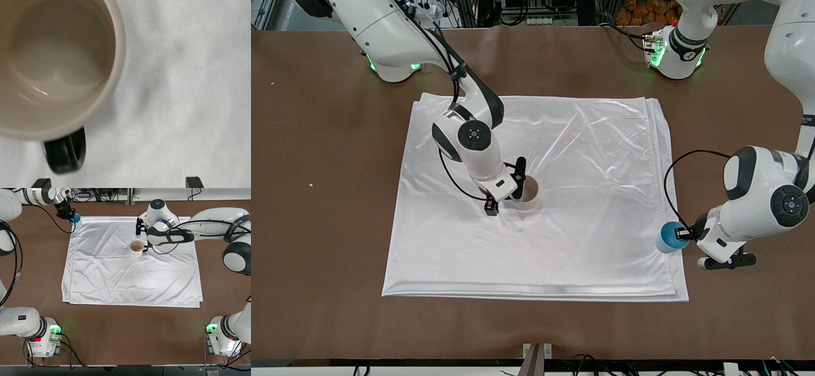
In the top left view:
> Left or right of the gripper: the mug near (x=23, y=40)? Reply in plain English.
That's left.
> wrist cam: the mug near (x=23, y=40) above or below the jaws' center line, how far
Use centimeters. No need to be exact. Reply in plain English.
Offset is 9 centimeters up.
> In gripper-forward terms, how far away is the mug near (x=23, y=40) from the tips? Use centimeters. No need to be exact. Reply in plain English.
6 centimeters from the fingertips.
